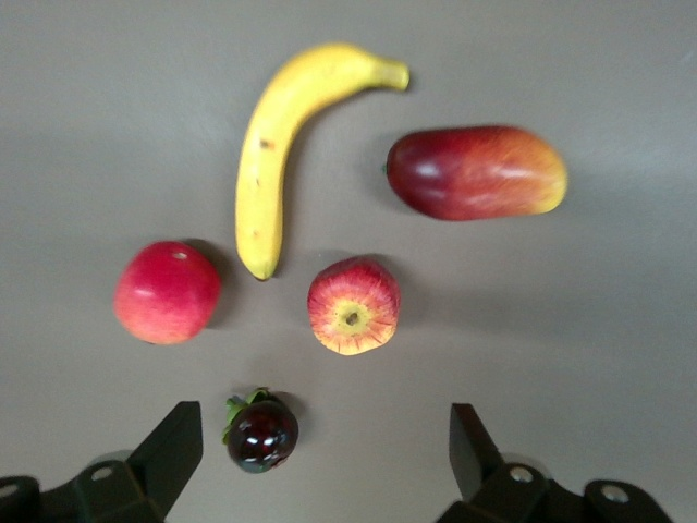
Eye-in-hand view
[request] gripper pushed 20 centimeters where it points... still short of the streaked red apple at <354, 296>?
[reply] Nope
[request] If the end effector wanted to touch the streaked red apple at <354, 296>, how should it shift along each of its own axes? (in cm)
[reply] 1.2 centimeters right, 3.0 centimeters up, 12.9 centimeters forward
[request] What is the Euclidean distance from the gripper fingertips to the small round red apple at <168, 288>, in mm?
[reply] 191 millimeters
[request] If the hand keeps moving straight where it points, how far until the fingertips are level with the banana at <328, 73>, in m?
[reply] 0.138 meters
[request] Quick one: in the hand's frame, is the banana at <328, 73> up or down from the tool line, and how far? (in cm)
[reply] 18.2 centimeters up
